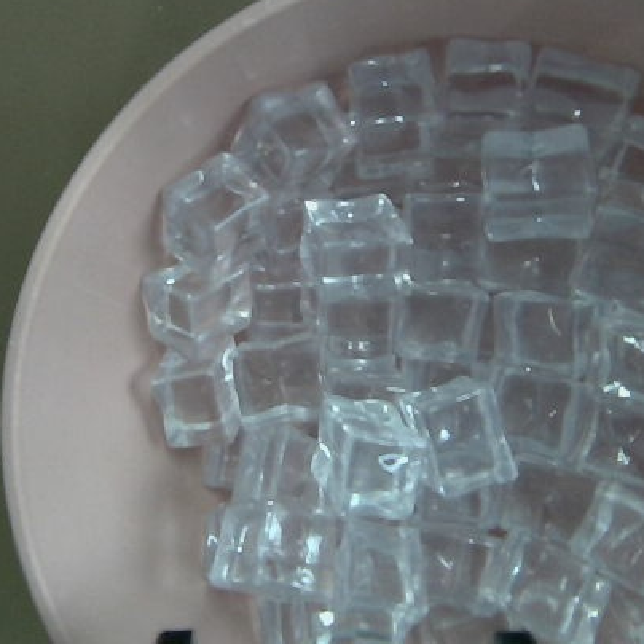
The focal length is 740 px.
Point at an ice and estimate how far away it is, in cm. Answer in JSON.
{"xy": [537, 172], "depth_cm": 17.7}
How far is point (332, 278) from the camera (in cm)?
19.6
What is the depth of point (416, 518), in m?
0.194
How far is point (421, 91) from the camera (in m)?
0.182
